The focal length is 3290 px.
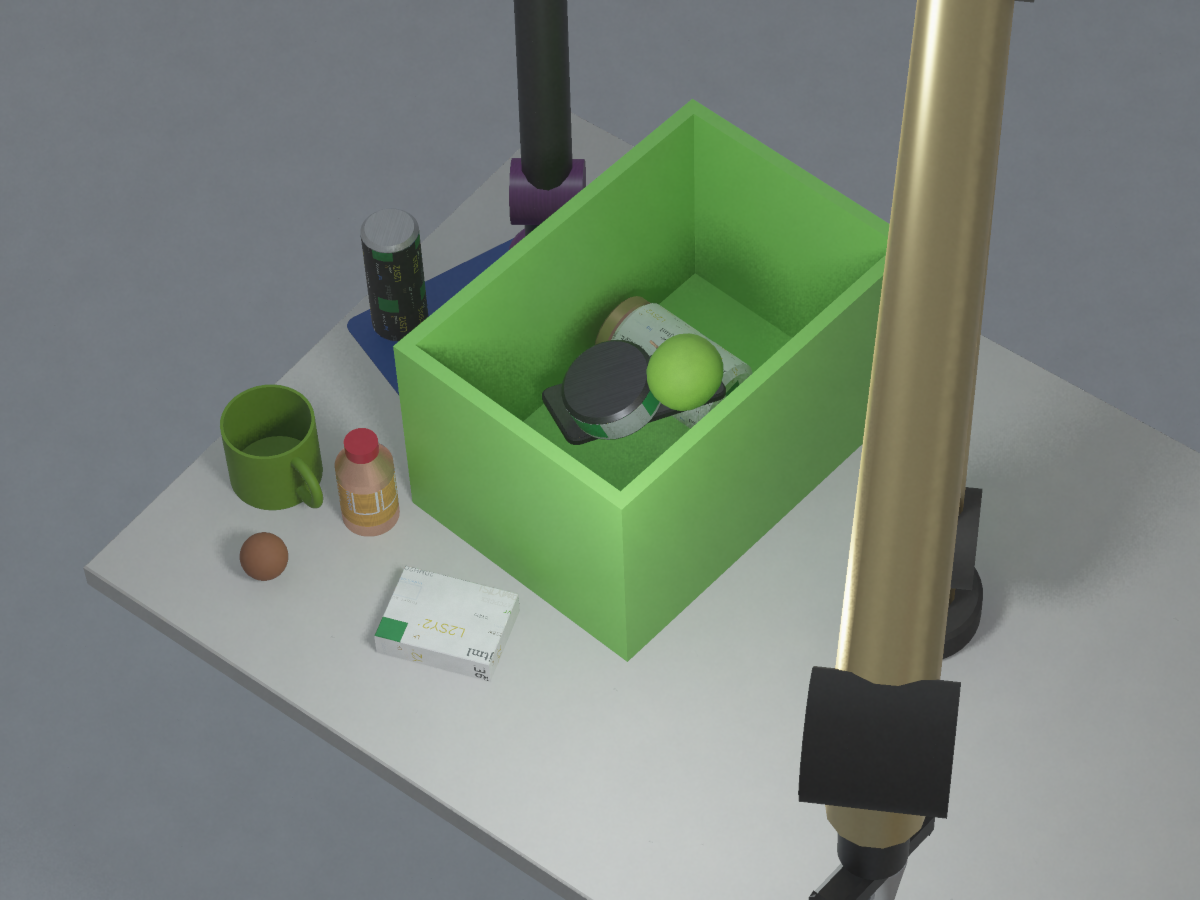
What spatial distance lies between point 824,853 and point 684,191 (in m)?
0.642

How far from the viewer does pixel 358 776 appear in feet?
11.681

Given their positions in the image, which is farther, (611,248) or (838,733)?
(611,248)

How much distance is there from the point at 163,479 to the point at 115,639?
22.6 centimetres

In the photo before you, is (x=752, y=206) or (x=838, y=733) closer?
(x=838, y=733)

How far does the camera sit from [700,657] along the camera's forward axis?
2837 mm

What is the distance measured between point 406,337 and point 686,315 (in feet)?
1.244

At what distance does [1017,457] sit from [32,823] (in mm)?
1207

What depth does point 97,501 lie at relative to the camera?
12.462ft

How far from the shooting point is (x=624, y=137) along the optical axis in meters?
4.124

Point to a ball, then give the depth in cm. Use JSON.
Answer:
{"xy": [264, 556], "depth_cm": 286.8}

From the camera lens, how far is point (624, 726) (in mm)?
2796

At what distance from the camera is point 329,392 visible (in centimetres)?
302.8

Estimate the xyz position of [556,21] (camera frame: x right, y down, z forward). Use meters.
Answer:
(-0.038, -0.373, 2.865)

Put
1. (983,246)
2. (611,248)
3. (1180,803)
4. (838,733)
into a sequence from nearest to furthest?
1. (838,733)
2. (983,246)
3. (1180,803)
4. (611,248)

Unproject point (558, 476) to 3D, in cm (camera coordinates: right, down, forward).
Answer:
(-3.4, 2.2, 270.5)

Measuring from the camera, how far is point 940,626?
2.102 m

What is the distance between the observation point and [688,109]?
9.616 feet
